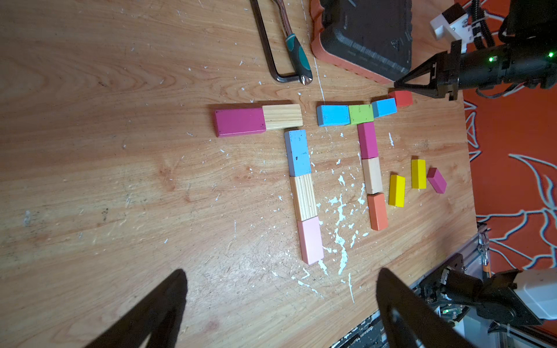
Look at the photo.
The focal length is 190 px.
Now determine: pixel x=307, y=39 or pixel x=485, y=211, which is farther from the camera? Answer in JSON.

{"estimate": "pixel x=485, y=211"}

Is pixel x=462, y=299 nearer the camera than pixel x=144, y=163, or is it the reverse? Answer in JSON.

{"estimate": "pixel x=144, y=163"}

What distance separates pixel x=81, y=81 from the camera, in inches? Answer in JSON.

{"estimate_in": 7.1}

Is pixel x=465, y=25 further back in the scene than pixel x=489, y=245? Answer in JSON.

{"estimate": false}

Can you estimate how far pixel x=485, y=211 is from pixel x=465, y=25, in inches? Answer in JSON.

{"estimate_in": 22.1}

